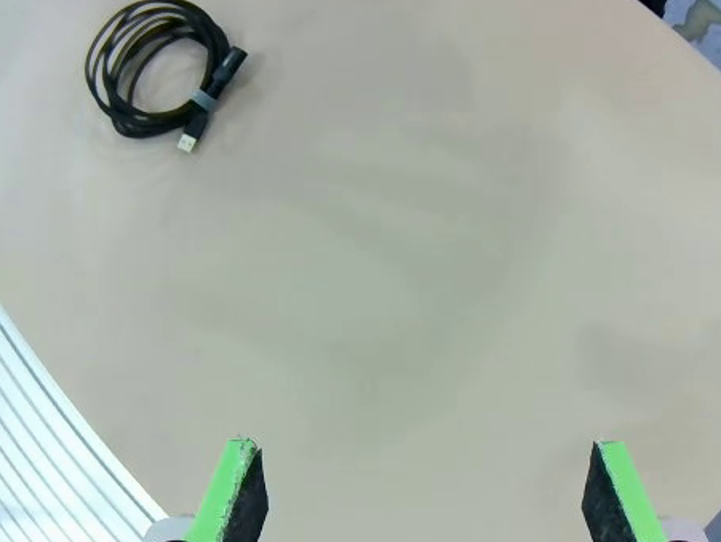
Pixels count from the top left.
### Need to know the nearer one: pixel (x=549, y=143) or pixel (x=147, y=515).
pixel (x=549, y=143)

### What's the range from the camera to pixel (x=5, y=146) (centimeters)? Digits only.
50.6

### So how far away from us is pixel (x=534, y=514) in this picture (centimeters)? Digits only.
39.6

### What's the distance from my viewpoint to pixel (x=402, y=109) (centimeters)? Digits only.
44.8

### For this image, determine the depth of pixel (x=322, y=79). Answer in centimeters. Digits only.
46.1

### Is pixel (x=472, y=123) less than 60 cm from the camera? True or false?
true

